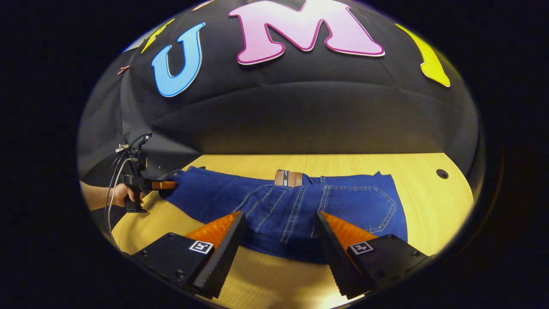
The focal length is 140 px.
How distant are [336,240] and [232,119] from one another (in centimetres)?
45.2

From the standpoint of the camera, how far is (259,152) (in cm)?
51.6

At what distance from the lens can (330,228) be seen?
105 millimetres

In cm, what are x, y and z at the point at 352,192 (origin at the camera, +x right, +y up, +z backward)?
(13.8, -6.9, -21.0)

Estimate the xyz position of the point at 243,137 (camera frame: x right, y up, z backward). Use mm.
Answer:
(-114, 84, -477)

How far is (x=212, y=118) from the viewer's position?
0.44 meters

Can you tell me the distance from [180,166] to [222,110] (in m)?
0.53

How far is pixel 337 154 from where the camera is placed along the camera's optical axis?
0.42 m

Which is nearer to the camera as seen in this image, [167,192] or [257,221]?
[257,221]

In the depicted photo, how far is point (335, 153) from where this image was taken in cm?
42.6

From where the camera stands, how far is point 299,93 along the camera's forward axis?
30.7cm

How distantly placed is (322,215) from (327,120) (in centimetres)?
29.4

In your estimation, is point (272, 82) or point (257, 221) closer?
point (257, 221)

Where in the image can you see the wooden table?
[420,202]

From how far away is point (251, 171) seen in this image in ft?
1.42

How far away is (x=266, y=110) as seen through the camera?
37.2cm

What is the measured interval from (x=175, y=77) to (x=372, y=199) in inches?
27.62
